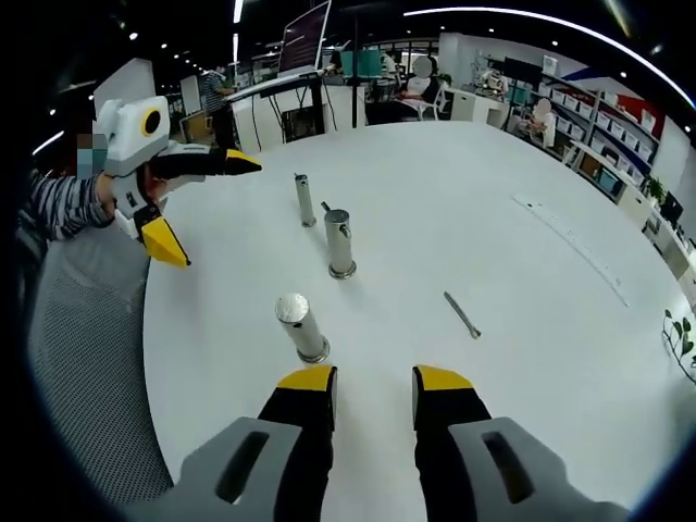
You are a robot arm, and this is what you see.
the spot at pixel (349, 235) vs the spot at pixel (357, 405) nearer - The spot at pixel (357, 405)
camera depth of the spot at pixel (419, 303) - 19.8 centimetres
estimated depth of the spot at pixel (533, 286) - 20.6 centimetres
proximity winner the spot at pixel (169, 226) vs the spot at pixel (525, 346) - The spot at pixel (169, 226)
